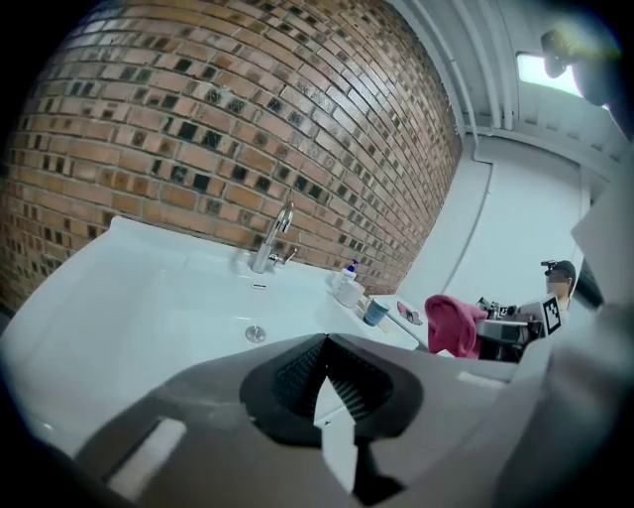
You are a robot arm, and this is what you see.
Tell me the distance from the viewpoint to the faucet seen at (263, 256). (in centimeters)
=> 46.7
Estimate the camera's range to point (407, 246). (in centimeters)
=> 109.2
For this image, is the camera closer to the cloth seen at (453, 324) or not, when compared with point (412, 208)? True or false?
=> true
